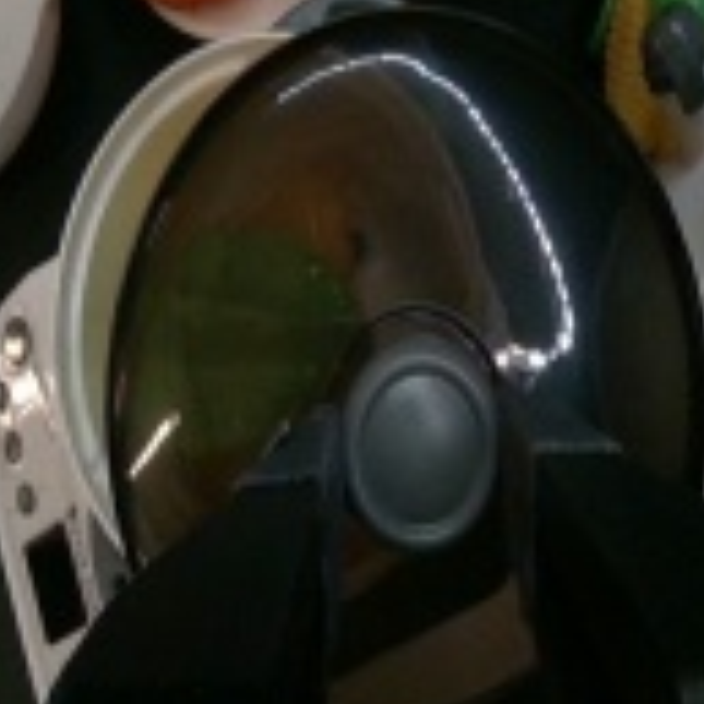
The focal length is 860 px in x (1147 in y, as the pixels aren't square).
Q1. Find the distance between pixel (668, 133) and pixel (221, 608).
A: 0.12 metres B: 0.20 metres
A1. B

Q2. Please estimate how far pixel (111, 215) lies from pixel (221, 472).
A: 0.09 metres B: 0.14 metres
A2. A

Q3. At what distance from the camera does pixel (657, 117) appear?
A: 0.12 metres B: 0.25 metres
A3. B

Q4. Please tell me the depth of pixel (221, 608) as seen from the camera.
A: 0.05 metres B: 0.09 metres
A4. B

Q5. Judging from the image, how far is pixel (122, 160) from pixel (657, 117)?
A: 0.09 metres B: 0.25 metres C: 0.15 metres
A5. C

